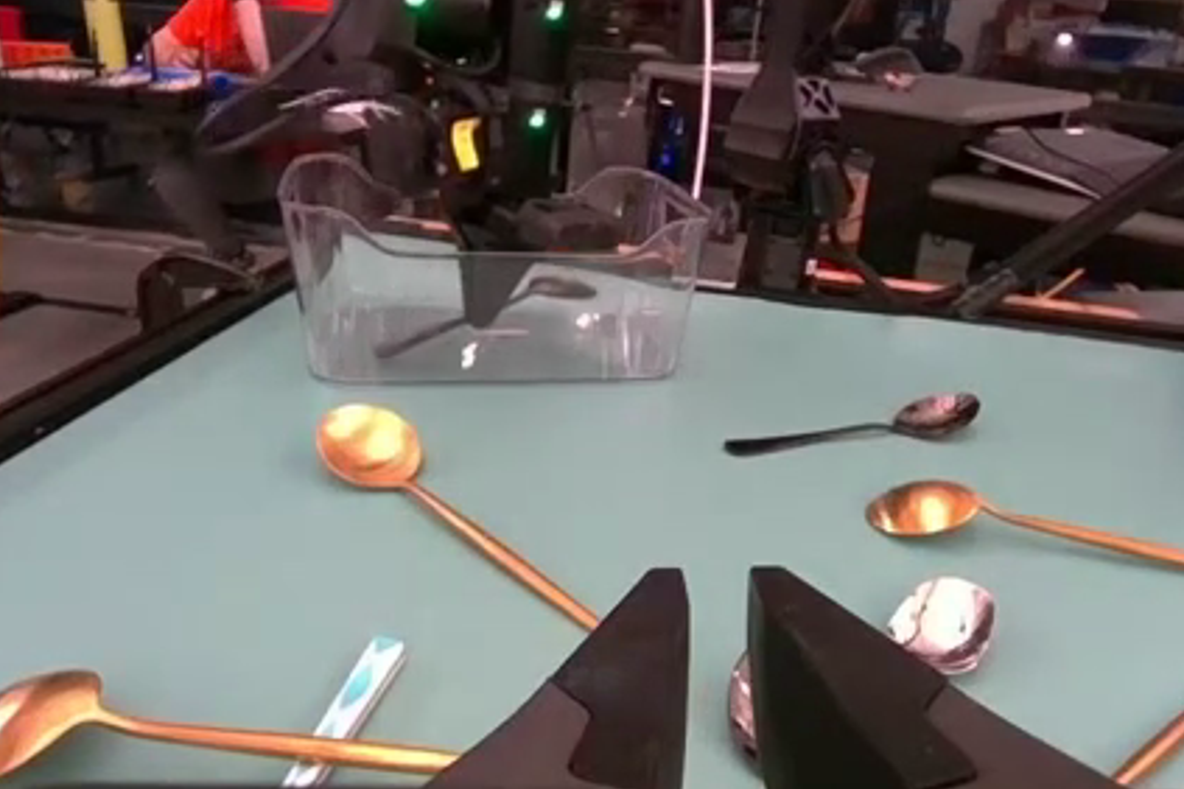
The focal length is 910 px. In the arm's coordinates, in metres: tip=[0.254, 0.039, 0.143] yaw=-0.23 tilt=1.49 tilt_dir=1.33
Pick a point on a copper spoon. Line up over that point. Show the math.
Copper spoon: at (48, 703)
Going straight down, the gripper lands: below the picture
Error right in the picture ~ -0.175 m
Error up in the picture ~ 0.128 m
Picture right, in the arm's axes = (cos(yaw), sin(yaw)) = (cos(-0.23), sin(-0.23)) = (0.974, -0.228)
Picture up, in the arm's axes = (-sin(yaw), cos(yaw)) = (0.228, 0.974)
Move = error right * picture right + error up * picture up = -0.175 * (0.974, -0.228) + 0.128 * (0.228, 0.974) = (-0.141, 0.165) m
New position = tip + move = (0.254, 0.039) + (-0.141, 0.165) = (0.113, 0.204) m
Distance to move = sqrt((-0.141)**2 + 0.165**2) = 0.217 m
Lined up to begin with (within 0.02 m)? 0.217 >= 0.02, so no
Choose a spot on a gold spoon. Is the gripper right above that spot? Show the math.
Gold spoon: at (927, 507)
Going straight down, the gripper lands: below the picture
Error right in the picture ~ 0.154 m
Error up in the picture ~ 0.305 m
Picture right, in the arm's axes = (cos(yaw), sin(yaw)) = (cos(-0.23), sin(-0.23)) = (0.974, -0.228)
Picture up, in the arm's axes = (-sin(yaw), cos(yaw)) = (0.228, 0.974)
Move = error right * picture right + error up * picture up = 0.154 * (0.974, -0.228) + 0.305 * (0.228, 0.974) = (0.220, 0.262) m
New position = tip + move = (0.254, 0.039) + (0.220, 0.262) = (0.474, 0.301) m
Distance to move = sqrt(0.220**2 + 0.262**2) = 0.342 m
Lined up (within 0.02 m)? 0.342 >= 0.02, so no
